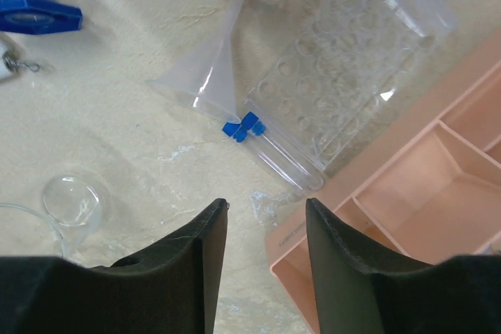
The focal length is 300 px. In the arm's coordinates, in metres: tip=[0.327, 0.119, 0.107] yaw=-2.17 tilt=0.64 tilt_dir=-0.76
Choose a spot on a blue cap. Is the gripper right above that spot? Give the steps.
Blue cap: at (23, 17)
Going straight down, the gripper lands at: (252, 158)
Error right in the image ~ -0.131 m
Error up in the image ~ 0.095 m
Image right, in the arm's axes = (cos(yaw), sin(yaw)) = (cos(-2.17), sin(-2.17)) = (-0.564, -0.826)
Image up, in the arm's axes = (-sin(yaw), cos(yaw)) = (0.826, -0.564)
Move = error right * image right + error up * image up = -0.131 * (-0.564, -0.826) + 0.095 * (0.826, -0.564) = (0.152, 0.055) m
New position = tip + move = (0.327, 0.119) + (0.152, 0.055) = (0.479, 0.174) m
Length of the move = sqrt(0.152**2 + 0.055**2) = 0.162 m
Lined up (within 0.02 m)? 0.162 >= 0.02, so no
